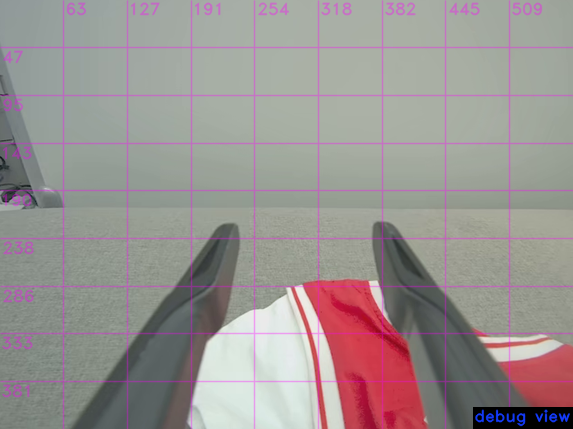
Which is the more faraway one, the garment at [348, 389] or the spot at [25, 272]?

spot at [25, 272]

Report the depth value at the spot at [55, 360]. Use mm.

239

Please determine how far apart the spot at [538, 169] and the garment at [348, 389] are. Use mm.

669

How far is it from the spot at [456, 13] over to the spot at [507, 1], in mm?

77

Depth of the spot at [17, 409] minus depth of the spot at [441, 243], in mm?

-190

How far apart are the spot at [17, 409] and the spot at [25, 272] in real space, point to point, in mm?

139

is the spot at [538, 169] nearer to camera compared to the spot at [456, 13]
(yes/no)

No.

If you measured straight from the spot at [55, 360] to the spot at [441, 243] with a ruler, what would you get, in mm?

391

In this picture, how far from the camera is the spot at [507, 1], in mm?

487

